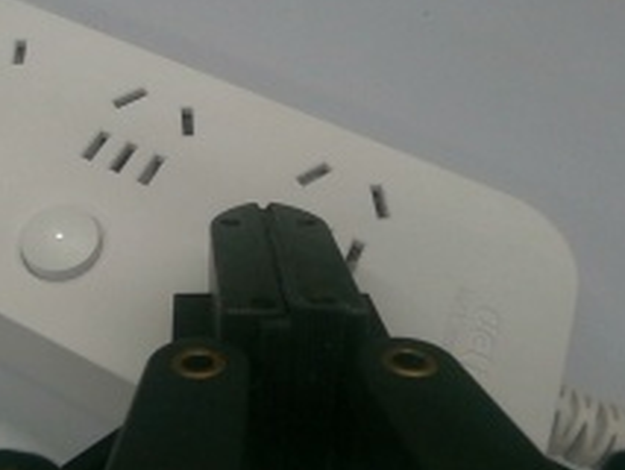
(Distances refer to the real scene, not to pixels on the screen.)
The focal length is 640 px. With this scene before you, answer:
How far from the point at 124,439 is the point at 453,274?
7.6cm

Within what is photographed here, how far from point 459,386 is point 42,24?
0.383ft

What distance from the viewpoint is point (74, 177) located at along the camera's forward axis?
0.115m

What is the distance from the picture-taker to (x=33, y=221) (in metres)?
0.108

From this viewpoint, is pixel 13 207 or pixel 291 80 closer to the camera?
pixel 13 207

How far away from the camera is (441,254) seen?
0.122 meters

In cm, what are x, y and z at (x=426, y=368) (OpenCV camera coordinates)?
(1.2, 1.5, 7.4)

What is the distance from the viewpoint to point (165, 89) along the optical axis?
0.131 meters

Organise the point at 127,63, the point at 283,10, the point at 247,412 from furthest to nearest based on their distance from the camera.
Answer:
the point at 283,10 → the point at 127,63 → the point at 247,412

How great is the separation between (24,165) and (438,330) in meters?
0.081

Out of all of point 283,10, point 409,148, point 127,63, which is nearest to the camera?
point 127,63

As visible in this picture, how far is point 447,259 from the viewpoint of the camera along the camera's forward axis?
0.399ft

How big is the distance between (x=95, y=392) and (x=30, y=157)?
0.046 meters

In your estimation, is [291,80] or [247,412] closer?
[247,412]

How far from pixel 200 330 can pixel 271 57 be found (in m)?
0.123

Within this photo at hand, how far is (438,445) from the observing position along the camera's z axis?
6.2 cm

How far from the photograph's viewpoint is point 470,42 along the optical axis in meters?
0.206

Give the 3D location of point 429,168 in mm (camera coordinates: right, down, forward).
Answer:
(22, -13, 132)

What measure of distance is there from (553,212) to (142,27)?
0.124 meters

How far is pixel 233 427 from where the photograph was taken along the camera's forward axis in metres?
0.061

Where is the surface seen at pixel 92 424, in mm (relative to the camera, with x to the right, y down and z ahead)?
(-44, 38, 123)

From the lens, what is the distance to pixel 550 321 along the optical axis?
11.9 centimetres

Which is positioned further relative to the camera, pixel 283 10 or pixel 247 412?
pixel 283 10
